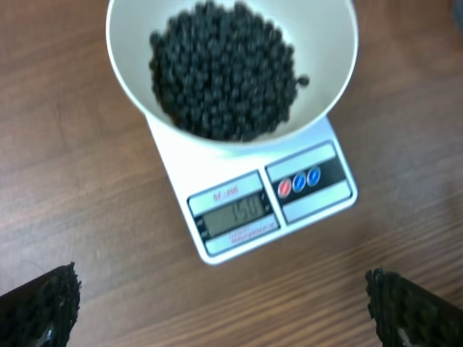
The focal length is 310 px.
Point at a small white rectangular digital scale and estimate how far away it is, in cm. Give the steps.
Location: (255, 193)
Edges: (175, 193), (333, 130)
Apparent size = √((333 - 175)² + (193 - 130)²) = 170 px
Physical size ≈ 15.2 cm
Depth = focal length × physical size / apparent size = 310 × 15.2 / 170 = 27.7 cm
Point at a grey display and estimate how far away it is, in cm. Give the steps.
Location: (244, 211)
Edges: (207, 226), (261, 204)
Apparent size = √((261 - 207)² + (226 - 204)²) = 58 px
Physical size ≈ 5.1 cm
Depth = focal length × physical size / apparent size = 310 × 5.1 / 58 = 27.3 cm
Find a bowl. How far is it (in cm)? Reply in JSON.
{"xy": [317, 22], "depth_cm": 24.6}
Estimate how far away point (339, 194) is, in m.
0.281
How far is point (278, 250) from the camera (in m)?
0.286
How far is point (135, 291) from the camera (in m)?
0.272
